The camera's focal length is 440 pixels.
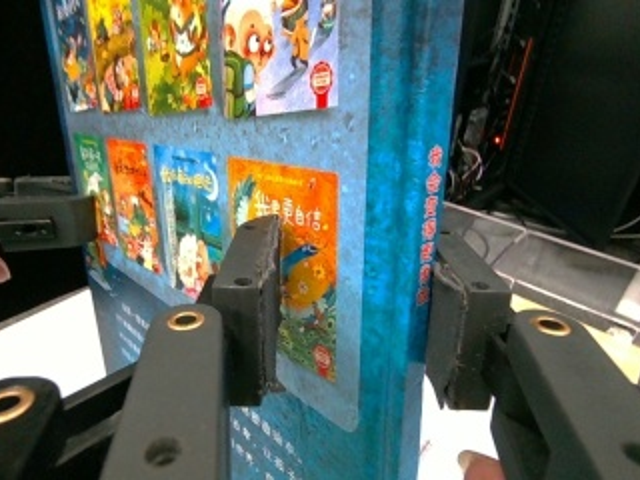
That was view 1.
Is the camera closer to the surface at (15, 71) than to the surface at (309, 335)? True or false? false
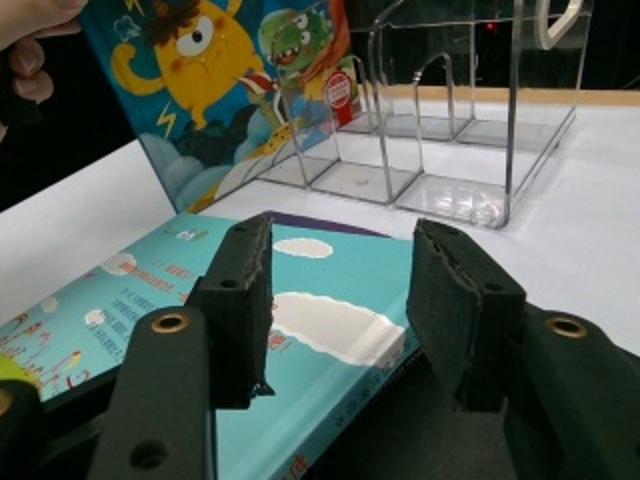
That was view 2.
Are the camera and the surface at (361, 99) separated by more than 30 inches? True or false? false
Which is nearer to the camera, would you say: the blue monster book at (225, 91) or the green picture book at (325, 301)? green picture book
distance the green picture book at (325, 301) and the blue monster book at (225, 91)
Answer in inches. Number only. 9.3
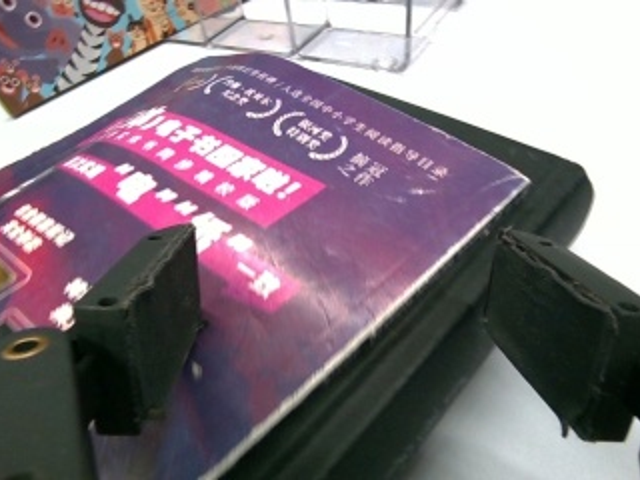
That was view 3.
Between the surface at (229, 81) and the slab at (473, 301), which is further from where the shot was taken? surface at (229, 81)
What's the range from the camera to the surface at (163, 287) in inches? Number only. 3.0
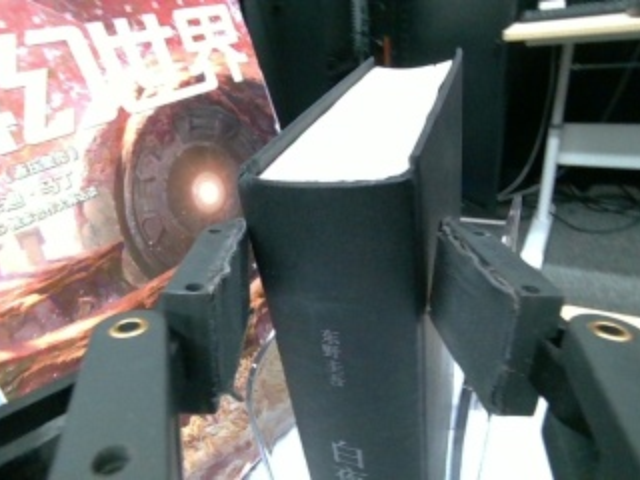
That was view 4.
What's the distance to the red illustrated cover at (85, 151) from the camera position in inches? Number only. 7.2
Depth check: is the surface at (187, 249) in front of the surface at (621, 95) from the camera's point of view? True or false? true
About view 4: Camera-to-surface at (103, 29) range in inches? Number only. 7.4
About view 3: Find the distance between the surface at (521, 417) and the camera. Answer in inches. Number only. 5.0
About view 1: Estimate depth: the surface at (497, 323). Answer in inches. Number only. 3.1
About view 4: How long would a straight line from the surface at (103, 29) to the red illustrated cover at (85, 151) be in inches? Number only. 2.2
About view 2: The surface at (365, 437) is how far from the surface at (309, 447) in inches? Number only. 0.8
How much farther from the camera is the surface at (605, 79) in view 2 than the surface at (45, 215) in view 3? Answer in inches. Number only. 51.8
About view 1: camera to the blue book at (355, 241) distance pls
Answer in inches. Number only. 3.6
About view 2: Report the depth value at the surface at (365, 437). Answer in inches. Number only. 5.7
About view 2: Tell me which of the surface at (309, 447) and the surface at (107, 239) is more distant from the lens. surface at (107, 239)
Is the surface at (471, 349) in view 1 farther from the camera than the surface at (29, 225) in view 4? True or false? false
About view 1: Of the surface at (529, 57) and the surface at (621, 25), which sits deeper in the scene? surface at (529, 57)
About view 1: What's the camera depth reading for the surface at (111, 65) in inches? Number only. 7.2
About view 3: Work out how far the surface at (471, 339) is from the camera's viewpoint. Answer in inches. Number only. 4.4
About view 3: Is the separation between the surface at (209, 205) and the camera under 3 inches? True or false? false
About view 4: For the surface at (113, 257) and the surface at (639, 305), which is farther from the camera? surface at (639, 305)
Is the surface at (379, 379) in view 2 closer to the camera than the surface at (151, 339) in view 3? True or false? false
